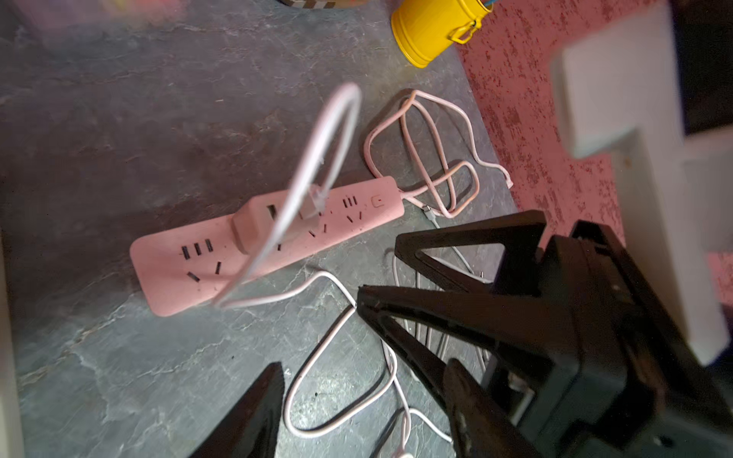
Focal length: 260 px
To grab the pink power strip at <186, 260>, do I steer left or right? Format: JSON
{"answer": "left"}
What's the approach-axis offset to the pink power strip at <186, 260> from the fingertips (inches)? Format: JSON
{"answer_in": 2.6}
